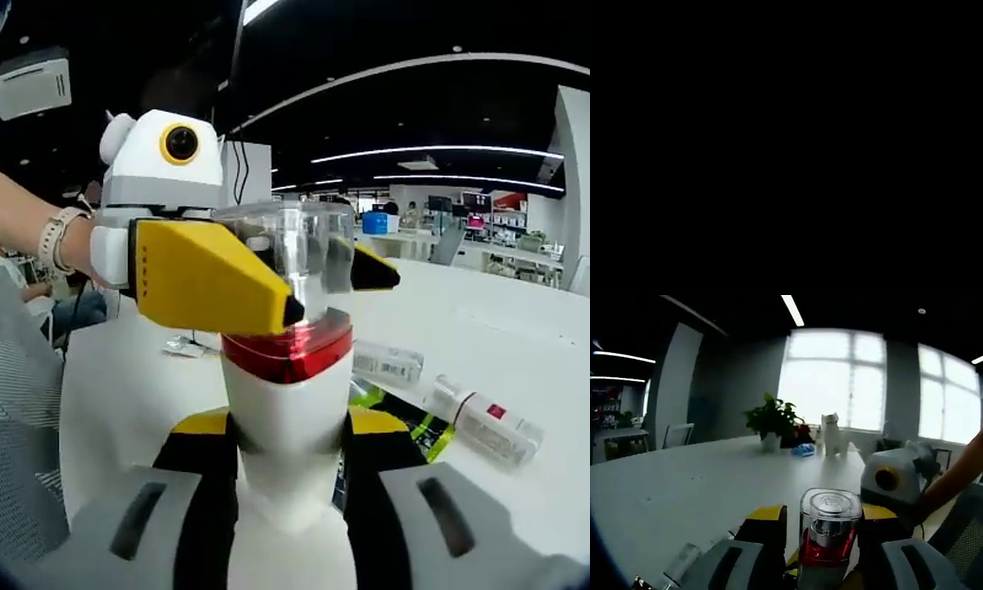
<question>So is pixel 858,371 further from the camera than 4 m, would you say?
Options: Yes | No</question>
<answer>No</answer>
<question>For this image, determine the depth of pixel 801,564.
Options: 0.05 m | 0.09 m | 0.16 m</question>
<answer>0.09 m</answer>
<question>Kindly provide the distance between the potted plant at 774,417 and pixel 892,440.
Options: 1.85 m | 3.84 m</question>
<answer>1.85 m</answer>
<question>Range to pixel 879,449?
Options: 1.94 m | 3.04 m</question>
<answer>1.94 m</answer>
